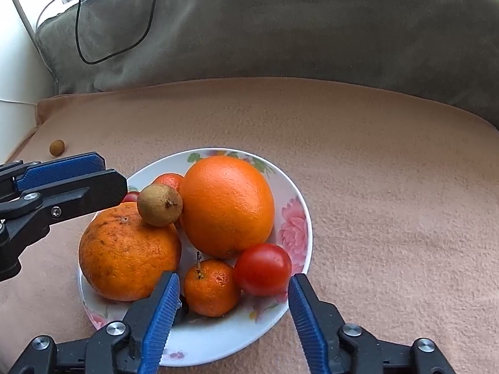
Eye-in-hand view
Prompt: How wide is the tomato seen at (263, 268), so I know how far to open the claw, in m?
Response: Around 0.033 m, I'd say.

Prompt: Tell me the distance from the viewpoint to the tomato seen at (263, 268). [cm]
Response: I'd say 14.0 cm.

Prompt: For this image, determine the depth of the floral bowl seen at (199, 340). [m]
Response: Estimated at 0.145 m.

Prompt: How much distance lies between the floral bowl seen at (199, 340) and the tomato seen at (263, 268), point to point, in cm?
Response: Straight line: 5.9 cm.

